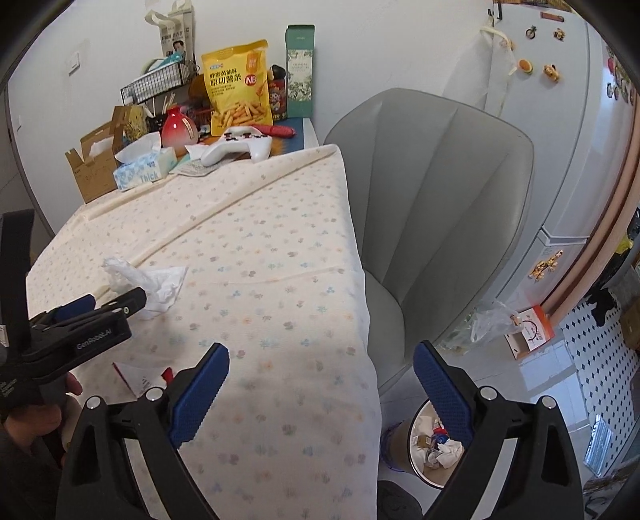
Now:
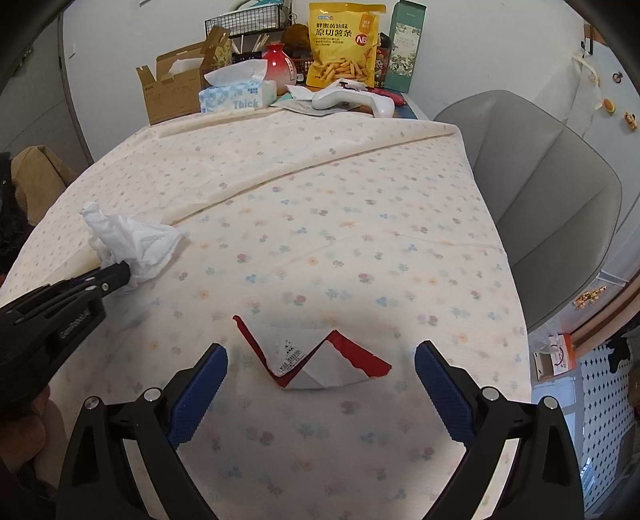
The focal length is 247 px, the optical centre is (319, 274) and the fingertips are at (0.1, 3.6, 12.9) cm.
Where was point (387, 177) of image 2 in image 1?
[237, 229]
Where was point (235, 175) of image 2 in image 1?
[131, 254]
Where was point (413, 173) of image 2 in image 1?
[264, 215]
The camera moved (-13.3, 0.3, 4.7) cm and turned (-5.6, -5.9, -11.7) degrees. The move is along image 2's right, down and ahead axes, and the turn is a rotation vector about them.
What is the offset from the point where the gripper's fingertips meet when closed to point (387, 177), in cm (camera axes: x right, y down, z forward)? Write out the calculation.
Match in image 1: (237, 229)
Lens distortion: too large to triangulate
Depth by eye ≈ 25.3 cm
Right of the camera ≈ 7.5 cm
Down from the camera ≈ -10.8 cm
From the fingertips = (right, down, depth) − fingertips = (7.5, -10.8, 25.3) − (0.1, 3.6, 12.9) = (7.4, -14.4, 12.4) cm
Between the fingers? no
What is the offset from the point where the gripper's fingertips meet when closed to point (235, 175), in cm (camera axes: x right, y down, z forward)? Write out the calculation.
Match in image 1: (131, 254)
Lens distortion: too large to triangulate
Depth by eye ≈ 22.6 cm
Right of the camera ≈ -8.6 cm
Down from the camera ≈ -10.1 cm
From the fingertips = (right, down, depth) − fingertips = (-8.6, -10.1, 22.6) − (0.1, 3.6, 12.9) = (-8.7, -13.7, 9.7) cm
Between the fingers? no
